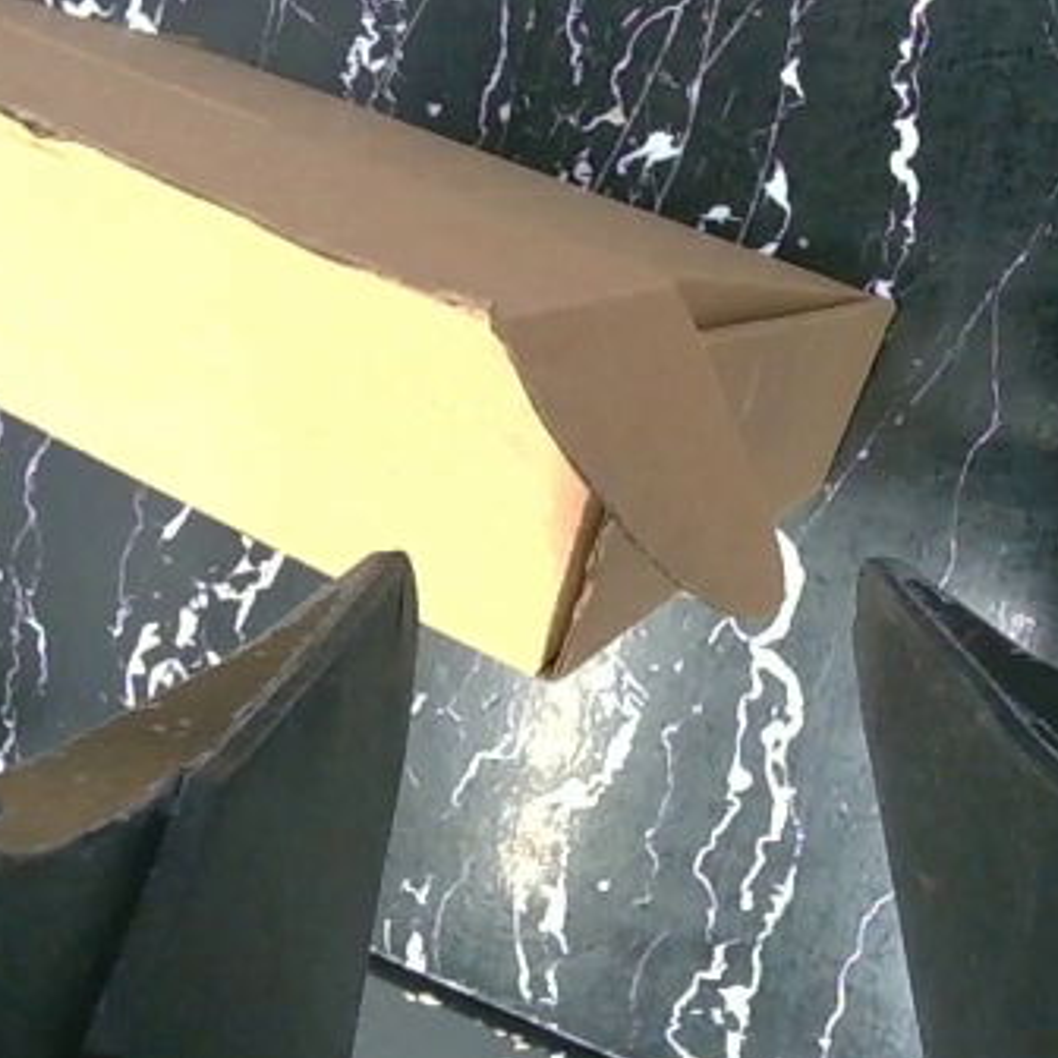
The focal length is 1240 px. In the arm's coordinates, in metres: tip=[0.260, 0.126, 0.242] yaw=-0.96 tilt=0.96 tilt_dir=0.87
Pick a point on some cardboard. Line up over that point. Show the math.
Cardboard: pixel (329, 322)
Going straight down, the gripper lands at: (692, 559)
Error right in the image ≈ -0.069 m
Error up in the image ≈ 0.037 m
Image right, in the arm's axes = (cos(yaw), sin(yaw)) = (cos(-0.96), sin(-0.96)) = (0.574, -0.819)
Image up, in the arm's axes = (-sin(yaw), cos(yaw)) = (0.819, 0.574)
Move = error right × image right + error up × image up = -0.069 × (0.574, -0.819) + 0.037 × (0.819, 0.574) = (-0.009, 0.078) m
New position = tip + move = (0.260, 0.126) + (-0.009, 0.078) = (0.251, 0.204) m
Distance to move = √((-0.009)² + 0.078²) = 0.079 m
Lined up to begin with (within 0.02 m)? 0.079 ≥ 0.02, so no
